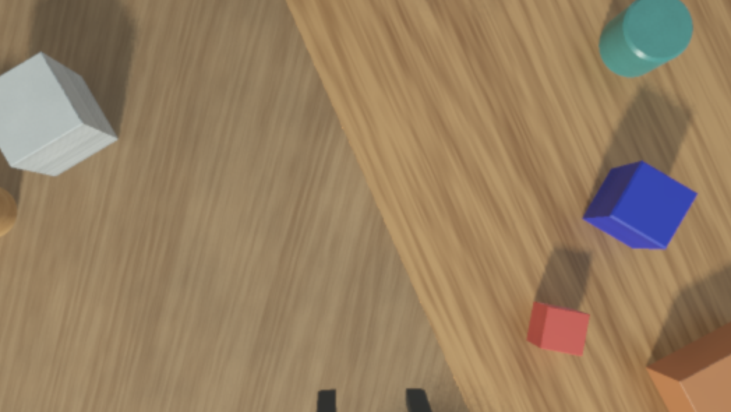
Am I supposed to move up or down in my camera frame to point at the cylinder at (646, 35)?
up
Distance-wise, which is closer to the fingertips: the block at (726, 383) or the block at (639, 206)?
the block at (639, 206)
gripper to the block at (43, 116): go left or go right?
left
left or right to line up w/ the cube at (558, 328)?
right
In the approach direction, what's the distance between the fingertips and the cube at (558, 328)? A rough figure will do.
approx. 81mm
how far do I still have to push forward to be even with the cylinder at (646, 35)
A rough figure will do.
approx. 110mm
